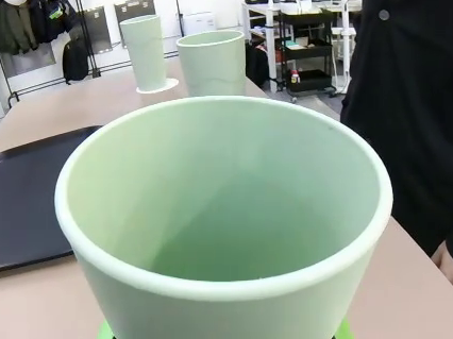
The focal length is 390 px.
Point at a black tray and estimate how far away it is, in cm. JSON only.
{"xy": [2, 226], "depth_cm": 45.6}
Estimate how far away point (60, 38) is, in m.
3.69
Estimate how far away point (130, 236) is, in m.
0.12
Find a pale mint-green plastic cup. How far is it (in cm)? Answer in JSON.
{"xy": [212, 54], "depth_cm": 43.1}
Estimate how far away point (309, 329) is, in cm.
7.5
